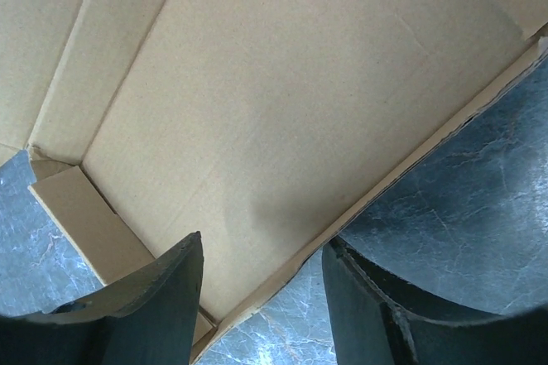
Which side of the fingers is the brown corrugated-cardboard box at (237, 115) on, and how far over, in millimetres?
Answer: left by 11 millimetres
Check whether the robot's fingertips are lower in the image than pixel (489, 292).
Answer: no
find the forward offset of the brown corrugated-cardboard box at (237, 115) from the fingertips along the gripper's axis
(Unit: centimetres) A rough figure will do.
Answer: 5 centimetres
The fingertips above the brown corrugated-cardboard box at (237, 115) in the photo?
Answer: no
